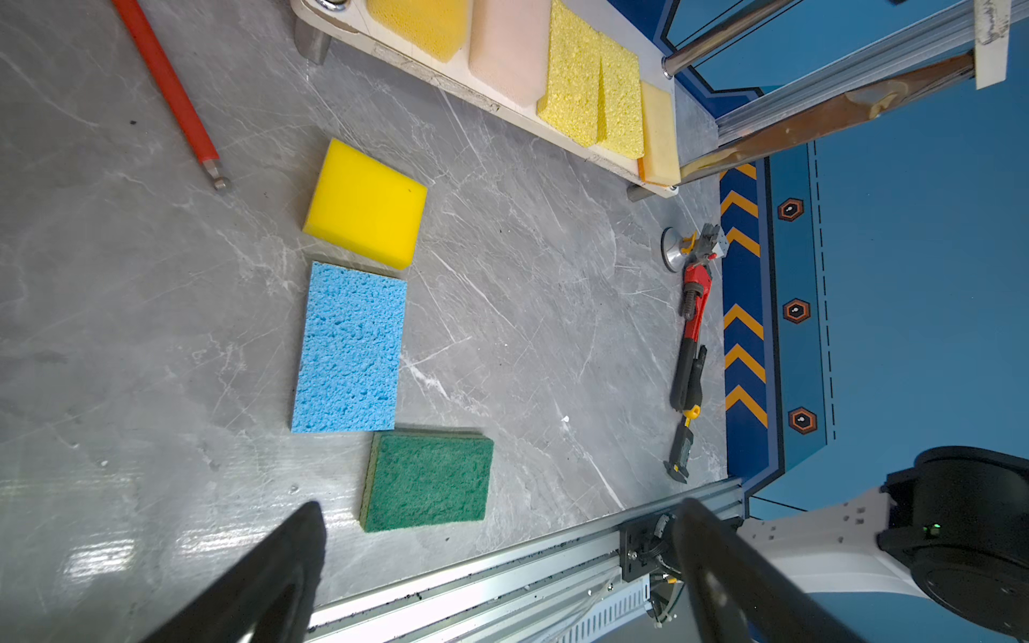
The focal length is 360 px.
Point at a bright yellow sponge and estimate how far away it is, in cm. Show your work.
Location: (619, 130)
Endpoints: (621, 45), (621, 154)
Size in the image = 154 - 45 = 109 px
Physical size: about 12.3 cm
Depth = focal length * physical size / size in the image = 360 * 12.3 / 109 = 40.6 cm
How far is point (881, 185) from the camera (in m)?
0.638
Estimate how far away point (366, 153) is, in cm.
32.6
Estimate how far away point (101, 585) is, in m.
0.212
